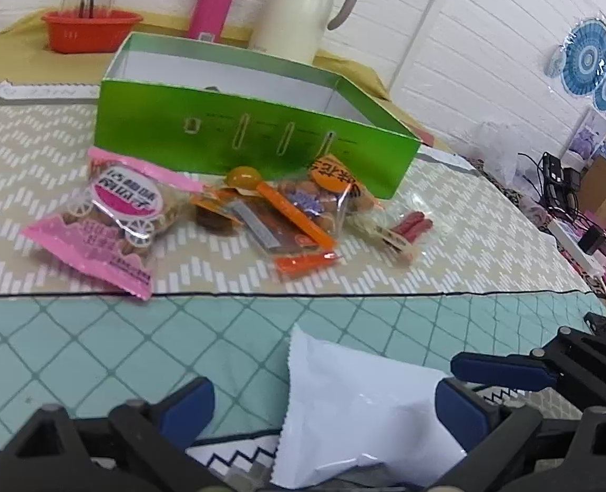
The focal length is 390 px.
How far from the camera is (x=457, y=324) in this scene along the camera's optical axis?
260mm

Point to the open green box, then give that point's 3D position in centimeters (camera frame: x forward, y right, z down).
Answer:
(236, 117), at (27.9, -5.0, -9.6)

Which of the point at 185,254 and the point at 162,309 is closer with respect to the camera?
the point at 162,309

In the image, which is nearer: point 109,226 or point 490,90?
point 109,226

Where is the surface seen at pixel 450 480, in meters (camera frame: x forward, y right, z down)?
(0.058, 0.026, 0.042)

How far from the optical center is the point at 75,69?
431mm

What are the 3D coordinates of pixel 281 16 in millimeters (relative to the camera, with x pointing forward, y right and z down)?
(629, -45, -423)

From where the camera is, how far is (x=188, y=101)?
259mm

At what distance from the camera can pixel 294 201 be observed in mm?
273

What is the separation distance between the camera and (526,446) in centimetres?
6.9

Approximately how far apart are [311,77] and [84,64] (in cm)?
32.6

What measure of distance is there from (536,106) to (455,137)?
34.3cm

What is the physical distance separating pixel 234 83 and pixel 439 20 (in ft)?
2.112

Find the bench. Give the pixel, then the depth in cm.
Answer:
(5, 359), 13.2 cm

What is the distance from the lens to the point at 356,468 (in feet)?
0.467

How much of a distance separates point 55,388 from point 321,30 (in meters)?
0.718

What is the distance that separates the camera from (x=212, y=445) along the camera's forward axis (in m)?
0.141

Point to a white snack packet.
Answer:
(362, 406)

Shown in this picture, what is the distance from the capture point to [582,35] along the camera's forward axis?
90.8cm

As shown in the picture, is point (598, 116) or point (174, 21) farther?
point (598, 116)
